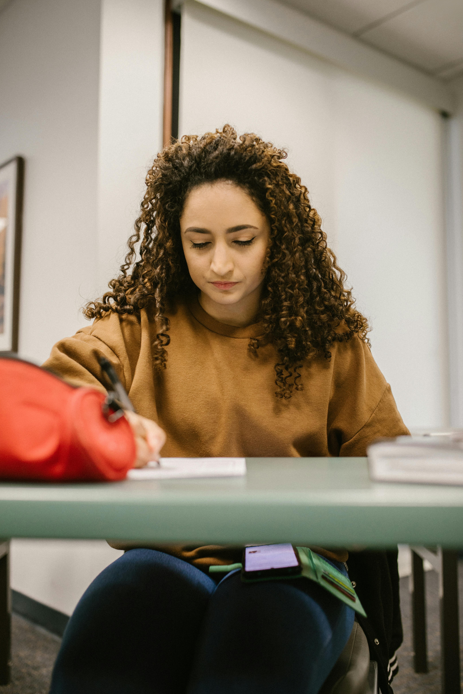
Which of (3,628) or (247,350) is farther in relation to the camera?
(3,628)

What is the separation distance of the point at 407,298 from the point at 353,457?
7.44ft

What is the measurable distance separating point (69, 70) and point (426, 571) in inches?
110

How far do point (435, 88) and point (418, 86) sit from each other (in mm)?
161

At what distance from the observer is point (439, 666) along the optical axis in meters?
1.84

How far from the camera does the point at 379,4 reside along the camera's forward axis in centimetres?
248

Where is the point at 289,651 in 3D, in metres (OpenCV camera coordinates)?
(0.07, 0.36, 0.67)

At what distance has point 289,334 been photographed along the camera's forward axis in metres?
1.08

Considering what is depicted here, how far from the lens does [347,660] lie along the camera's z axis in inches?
29.5

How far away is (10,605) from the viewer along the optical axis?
1.74m

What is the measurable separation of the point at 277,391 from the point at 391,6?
2219 millimetres

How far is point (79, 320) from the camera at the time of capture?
2.02m

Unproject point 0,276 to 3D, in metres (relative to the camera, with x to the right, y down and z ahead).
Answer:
(-1.01, -0.31, 2.51)

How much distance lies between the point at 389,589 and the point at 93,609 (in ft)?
1.74

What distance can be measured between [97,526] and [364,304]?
2488 millimetres

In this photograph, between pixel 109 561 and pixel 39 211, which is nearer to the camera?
pixel 109 561

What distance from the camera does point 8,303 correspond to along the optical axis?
2411mm

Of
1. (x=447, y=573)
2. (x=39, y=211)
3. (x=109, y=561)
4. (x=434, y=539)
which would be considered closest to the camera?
(x=434, y=539)

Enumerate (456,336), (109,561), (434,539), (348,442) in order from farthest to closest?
(456,336) > (109,561) > (348,442) > (434,539)

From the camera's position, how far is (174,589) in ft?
2.58

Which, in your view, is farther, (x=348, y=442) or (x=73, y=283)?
(x=73, y=283)

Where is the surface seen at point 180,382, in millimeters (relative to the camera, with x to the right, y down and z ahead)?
(-94, 66, 1058)

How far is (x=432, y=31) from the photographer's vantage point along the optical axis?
2.70 m
